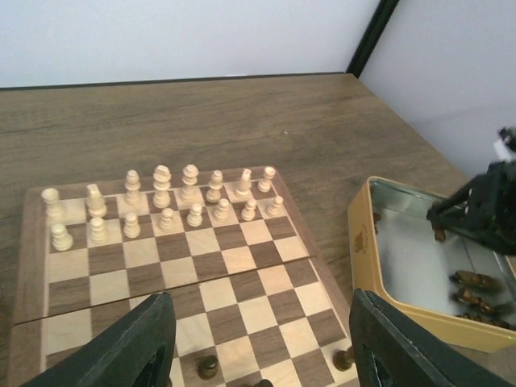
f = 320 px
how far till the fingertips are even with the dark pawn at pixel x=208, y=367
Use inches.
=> 3.5 inches forward.
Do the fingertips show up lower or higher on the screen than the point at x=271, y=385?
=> The fingertips are higher in the image.
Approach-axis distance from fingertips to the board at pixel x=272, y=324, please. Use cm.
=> Roughly 14.3 centimetres ahead of the tips.
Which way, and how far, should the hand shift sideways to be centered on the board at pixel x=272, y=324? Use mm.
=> Best guess: 10 millimetres right.
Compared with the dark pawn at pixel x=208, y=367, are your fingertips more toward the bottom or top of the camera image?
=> The fingertips are nearer the top of the camera image than the dark pawn at pixel x=208, y=367.
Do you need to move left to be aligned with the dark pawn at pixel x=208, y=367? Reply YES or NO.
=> YES
